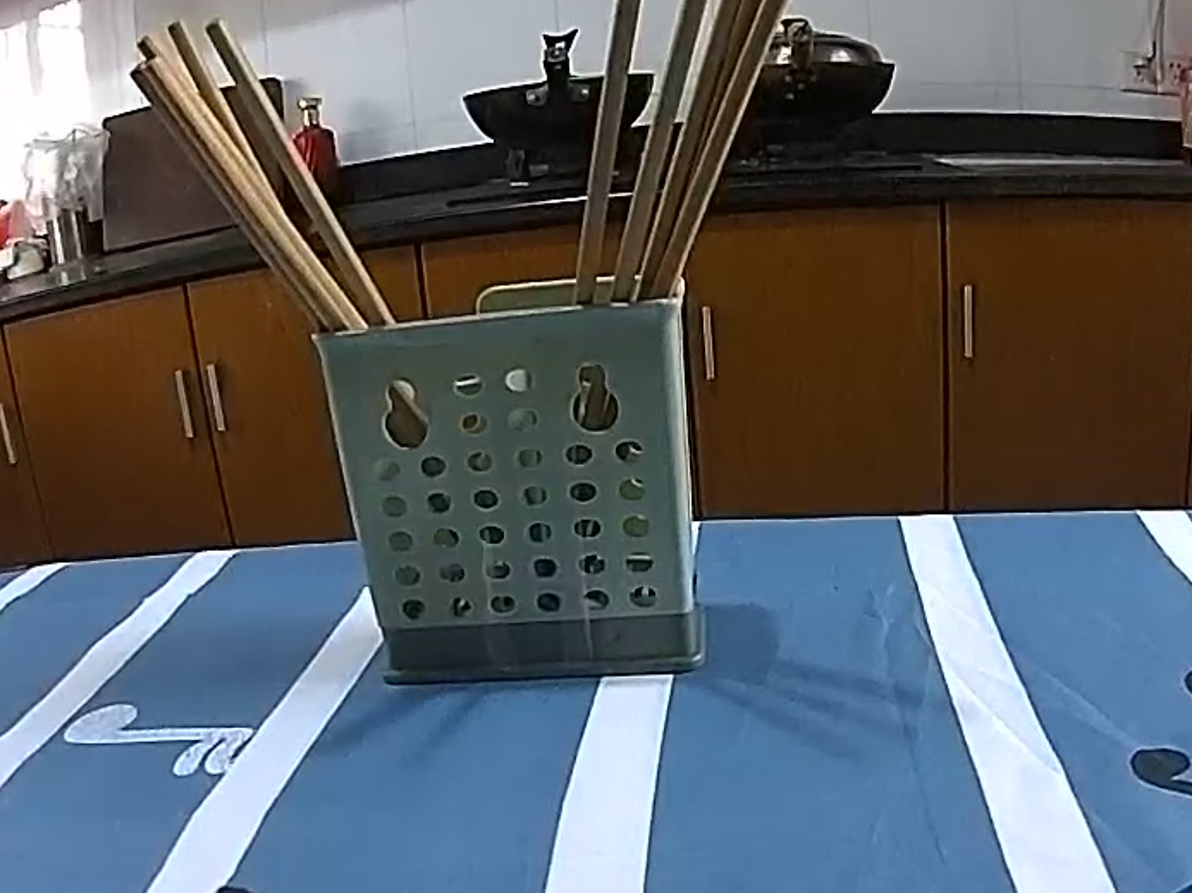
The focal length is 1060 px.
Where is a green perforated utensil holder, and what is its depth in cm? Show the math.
Pixel: (513, 449)
Opposite edges: (350, 495), (686, 471)
Span in the image = sqrt((686 - 350)^2 + (495 - 471)^2) = 337 px
Real span ≈ 12.7 cm
Distance from the camera = focal length * real span / span in the image = 1060 * 12.7 / 337 = 39.9 cm
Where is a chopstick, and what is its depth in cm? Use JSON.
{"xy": [589, 248], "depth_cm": 33.2}
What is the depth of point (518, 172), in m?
1.656
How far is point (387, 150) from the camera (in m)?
1.863
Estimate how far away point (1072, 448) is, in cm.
158.0
